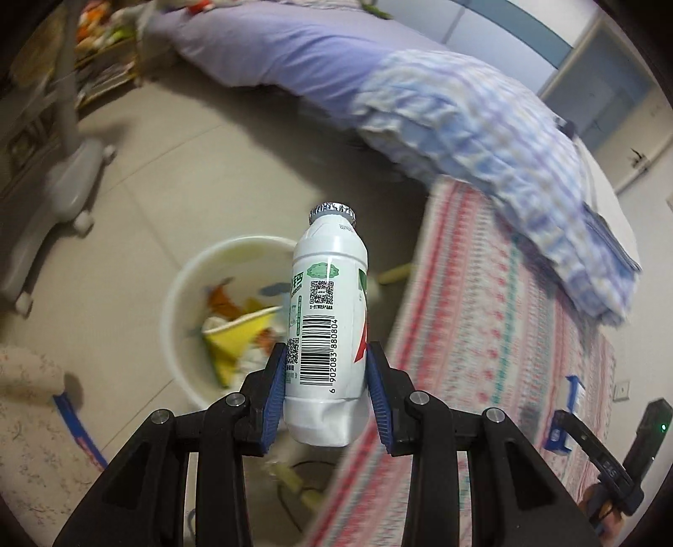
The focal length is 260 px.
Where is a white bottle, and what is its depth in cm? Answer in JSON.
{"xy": [326, 394], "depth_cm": 10.1}
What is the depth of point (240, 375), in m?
0.251
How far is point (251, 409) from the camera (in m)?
0.076
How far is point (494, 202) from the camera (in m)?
0.346
